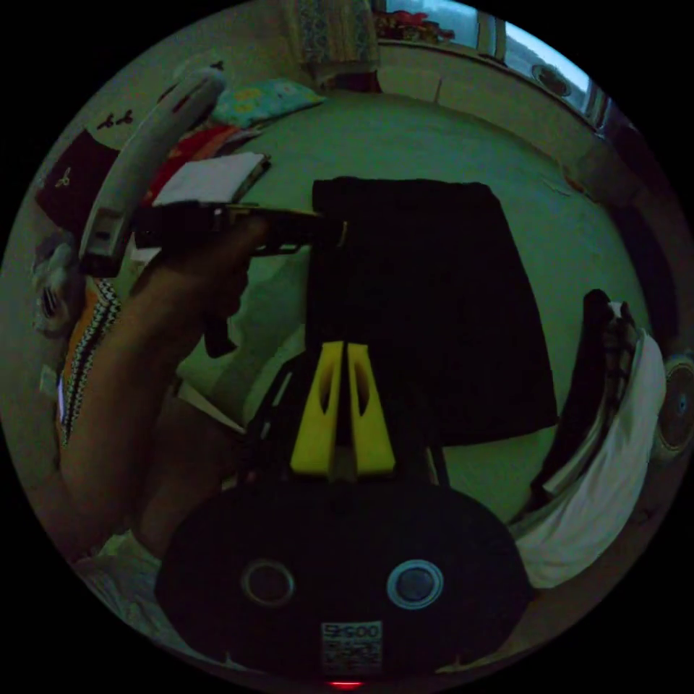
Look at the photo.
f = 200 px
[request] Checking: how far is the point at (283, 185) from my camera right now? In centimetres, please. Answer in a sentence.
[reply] It's about 39.2 cm away.
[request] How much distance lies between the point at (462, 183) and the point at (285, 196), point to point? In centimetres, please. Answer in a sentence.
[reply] I'd say 39.1 cm.
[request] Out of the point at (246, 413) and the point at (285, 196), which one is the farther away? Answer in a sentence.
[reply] The farther one is the point at (285, 196).
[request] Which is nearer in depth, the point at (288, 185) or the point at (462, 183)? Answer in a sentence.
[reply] The point at (462, 183) sits closer.
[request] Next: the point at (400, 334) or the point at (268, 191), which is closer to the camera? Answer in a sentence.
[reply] The point at (400, 334) is closer.
